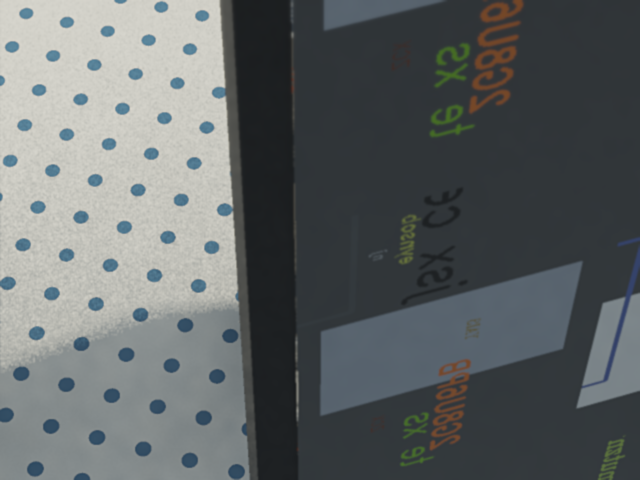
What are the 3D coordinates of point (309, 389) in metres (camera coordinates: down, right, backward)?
(0.030, -0.002, -0.408)

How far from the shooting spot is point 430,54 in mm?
320

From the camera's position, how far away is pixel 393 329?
0.397m

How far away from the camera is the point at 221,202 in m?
0.749

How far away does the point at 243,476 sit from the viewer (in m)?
0.693

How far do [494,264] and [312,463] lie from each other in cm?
7.6

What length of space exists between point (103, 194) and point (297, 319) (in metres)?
0.379

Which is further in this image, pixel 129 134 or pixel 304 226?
pixel 129 134

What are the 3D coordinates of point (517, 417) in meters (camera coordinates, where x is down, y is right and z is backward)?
(0.039, 0.044, -0.451)

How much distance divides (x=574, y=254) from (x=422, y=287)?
0.031 metres

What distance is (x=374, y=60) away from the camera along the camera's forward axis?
317 millimetres

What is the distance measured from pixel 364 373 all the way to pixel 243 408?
301 millimetres

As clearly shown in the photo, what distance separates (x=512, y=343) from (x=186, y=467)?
0.294 m

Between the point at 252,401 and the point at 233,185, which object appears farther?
the point at 252,401

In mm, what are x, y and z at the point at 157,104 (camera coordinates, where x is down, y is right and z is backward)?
(-51, -62, -772)

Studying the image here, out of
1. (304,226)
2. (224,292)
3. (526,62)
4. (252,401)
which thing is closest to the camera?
(526,62)

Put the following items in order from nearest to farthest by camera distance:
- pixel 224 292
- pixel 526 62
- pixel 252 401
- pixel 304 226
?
1. pixel 526 62
2. pixel 304 226
3. pixel 252 401
4. pixel 224 292

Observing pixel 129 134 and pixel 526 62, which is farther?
pixel 129 134

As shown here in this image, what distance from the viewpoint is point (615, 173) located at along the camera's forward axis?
0.371m

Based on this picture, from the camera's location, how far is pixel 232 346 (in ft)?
2.357

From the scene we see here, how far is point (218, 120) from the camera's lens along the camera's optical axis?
76.8 cm

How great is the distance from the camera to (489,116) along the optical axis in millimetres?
341
